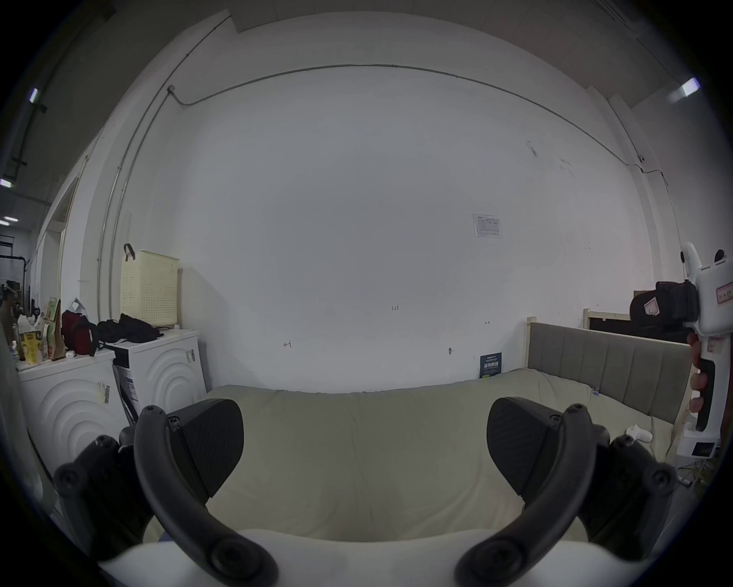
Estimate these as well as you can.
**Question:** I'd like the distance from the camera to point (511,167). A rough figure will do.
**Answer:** 127 centimeters.

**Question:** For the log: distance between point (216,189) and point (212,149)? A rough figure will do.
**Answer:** 46 centimeters.

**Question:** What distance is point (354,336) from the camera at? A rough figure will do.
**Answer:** 123 centimeters.

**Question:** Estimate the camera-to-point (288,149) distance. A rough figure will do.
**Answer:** 124 centimeters.

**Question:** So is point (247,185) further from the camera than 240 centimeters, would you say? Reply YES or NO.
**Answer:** NO.

